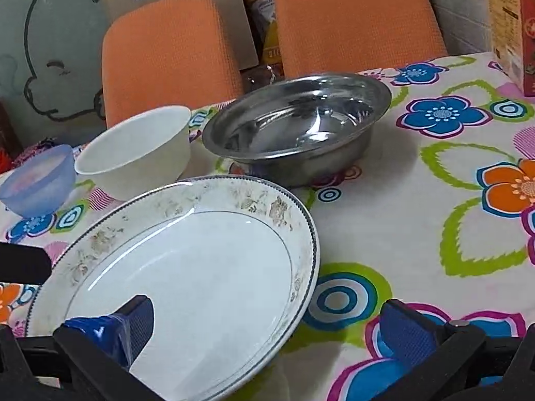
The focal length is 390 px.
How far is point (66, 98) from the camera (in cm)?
147.8
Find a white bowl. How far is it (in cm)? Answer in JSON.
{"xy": [154, 155], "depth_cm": 29.4}
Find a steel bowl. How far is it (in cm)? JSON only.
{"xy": [297, 132], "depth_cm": 32.1}
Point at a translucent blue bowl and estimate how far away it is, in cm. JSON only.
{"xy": [39, 185], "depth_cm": 33.5}
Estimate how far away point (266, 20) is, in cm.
112.3
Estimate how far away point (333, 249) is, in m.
0.224
